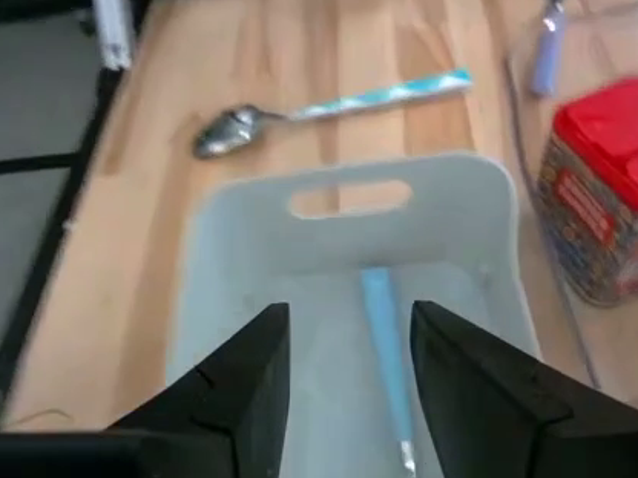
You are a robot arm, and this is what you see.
From where the picture was taken, the spot at (333, 98) is about 374 millimetres away.
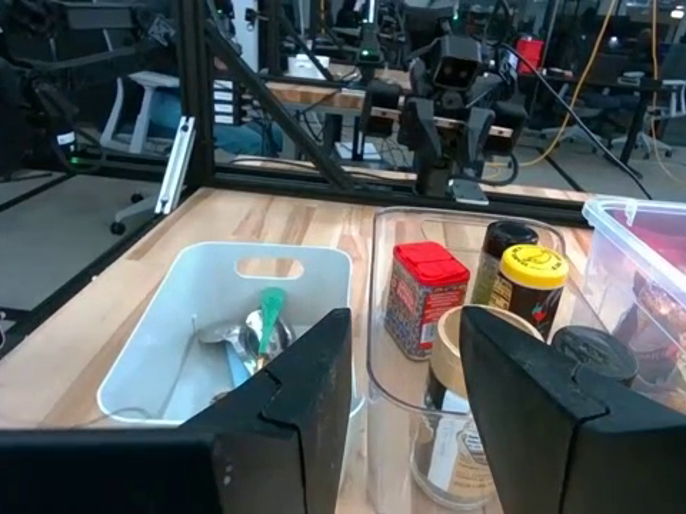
From where the picture was taken, the spot at (666, 122) is about 4142 millimetres away.
